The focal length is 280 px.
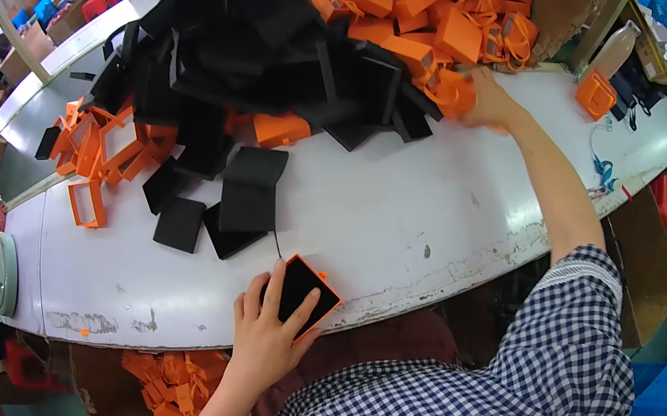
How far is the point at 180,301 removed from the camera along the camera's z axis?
377 millimetres

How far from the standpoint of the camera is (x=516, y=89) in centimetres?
48.6

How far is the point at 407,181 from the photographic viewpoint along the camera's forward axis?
427 mm

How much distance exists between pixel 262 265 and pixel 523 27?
678 millimetres

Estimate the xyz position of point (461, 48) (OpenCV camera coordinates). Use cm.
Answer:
(24.8, -30.7, 43.2)

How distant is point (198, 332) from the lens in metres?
0.363

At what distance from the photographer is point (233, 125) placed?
0.426 meters

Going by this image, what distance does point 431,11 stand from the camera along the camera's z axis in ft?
1.500

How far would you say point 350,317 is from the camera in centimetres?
36.8

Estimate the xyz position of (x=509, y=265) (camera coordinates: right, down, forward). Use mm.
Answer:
(281, 98, 376)

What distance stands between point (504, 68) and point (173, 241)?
0.758 meters

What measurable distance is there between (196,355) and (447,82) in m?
0.925

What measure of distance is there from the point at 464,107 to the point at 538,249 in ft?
0.949

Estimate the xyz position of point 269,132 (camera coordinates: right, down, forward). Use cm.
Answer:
(-10.4, -12.0, 42.8)

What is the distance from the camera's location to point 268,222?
407mm

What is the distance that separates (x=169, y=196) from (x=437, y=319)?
0.534m

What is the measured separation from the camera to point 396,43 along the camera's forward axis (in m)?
0.397

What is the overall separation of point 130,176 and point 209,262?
0.225 m
